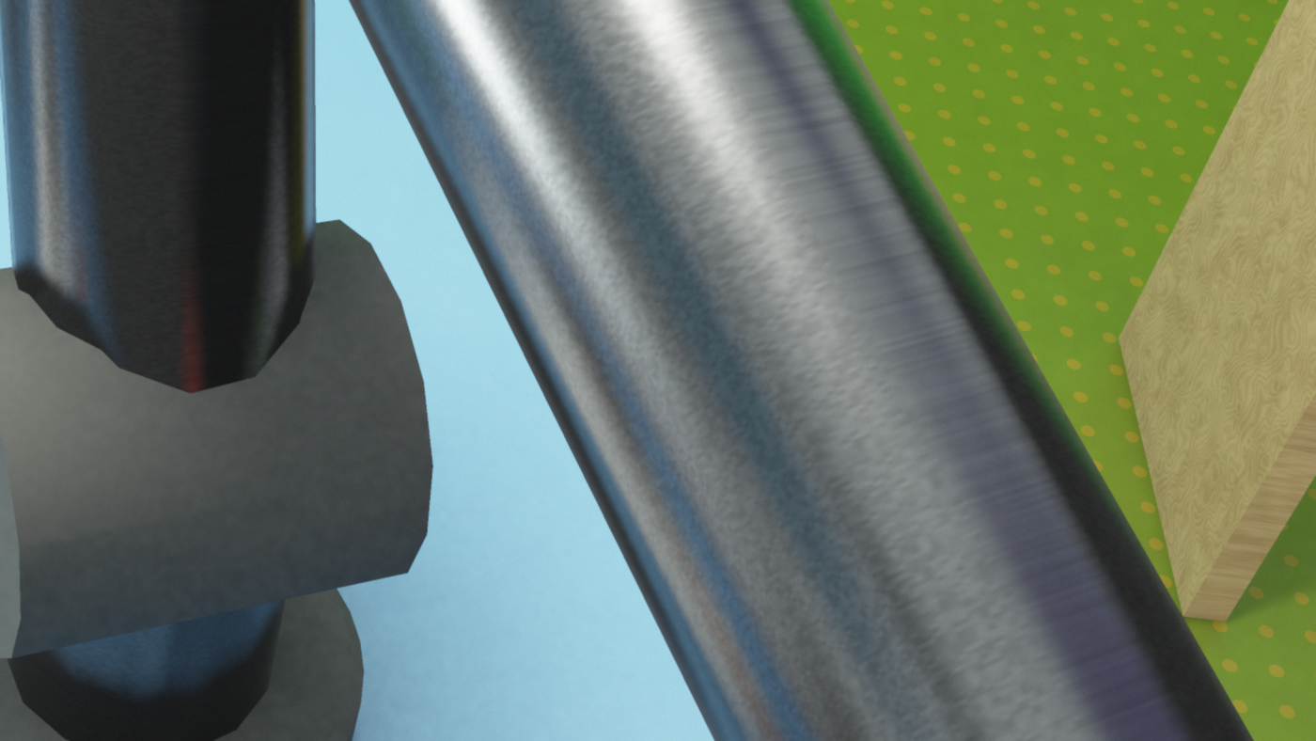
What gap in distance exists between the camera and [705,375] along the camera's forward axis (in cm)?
40.8

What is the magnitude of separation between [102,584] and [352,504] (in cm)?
6.8

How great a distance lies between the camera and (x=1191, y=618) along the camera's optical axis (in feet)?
6.630

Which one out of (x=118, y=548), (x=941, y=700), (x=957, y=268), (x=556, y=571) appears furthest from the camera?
(x=556, y=571)

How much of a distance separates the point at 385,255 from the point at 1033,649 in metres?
0.595

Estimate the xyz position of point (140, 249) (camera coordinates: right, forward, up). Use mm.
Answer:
(-128, 626, 30)

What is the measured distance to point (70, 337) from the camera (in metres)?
0.640

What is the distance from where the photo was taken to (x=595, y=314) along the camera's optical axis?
0.421 meters

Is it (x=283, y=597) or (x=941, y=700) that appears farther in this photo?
(x=283, y=597)

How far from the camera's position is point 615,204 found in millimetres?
420

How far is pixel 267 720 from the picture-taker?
2.467ft

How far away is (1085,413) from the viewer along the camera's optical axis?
2161mm

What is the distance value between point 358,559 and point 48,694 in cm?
11.0

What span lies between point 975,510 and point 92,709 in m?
0.394

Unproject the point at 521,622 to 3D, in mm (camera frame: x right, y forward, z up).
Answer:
(-46, 845, -84)

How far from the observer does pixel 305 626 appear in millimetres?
779

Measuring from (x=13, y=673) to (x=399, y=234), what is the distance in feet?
0.910

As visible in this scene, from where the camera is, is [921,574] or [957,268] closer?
[921,574]

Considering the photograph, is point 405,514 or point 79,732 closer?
point 405,514

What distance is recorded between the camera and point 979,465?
0.399 m

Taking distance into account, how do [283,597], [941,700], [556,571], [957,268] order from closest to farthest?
1. [941,700]
2. [957,268]
3. [283,597]
4. [556,571]

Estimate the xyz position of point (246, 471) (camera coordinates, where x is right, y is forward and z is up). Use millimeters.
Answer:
(-106, 651, -26)

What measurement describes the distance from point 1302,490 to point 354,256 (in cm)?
135.7
